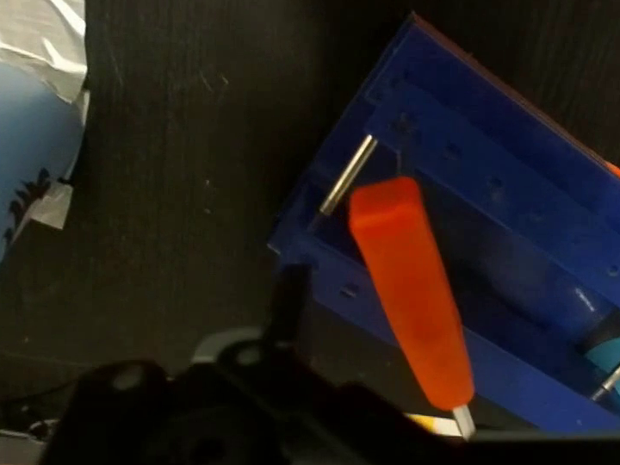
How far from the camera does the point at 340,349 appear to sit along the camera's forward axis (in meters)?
0.361

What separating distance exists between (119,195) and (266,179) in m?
0.074

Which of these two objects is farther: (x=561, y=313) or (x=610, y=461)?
(x=561, y=313)

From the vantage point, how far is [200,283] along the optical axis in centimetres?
34.6

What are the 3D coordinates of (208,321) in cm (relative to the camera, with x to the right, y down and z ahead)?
(-5.5, 5.0, 35.6)

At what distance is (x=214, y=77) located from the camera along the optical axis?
301mm

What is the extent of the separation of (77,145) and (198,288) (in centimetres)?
9.2

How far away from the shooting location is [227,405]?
111 millimetres

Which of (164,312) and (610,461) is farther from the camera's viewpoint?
(164,312)

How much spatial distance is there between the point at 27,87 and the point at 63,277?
108mm

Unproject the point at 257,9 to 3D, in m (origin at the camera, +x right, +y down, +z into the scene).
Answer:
(-0.022, -0.097, 0.287)

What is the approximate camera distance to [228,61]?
0.297 m

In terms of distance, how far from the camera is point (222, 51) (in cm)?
29.6

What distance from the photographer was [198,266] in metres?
0.341

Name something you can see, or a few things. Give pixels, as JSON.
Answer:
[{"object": "blue stacked tray", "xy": [562, 220]}]

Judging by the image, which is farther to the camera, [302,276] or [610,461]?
[302,276]

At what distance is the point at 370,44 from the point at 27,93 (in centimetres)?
14.5

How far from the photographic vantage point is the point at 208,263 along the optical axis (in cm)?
34.0
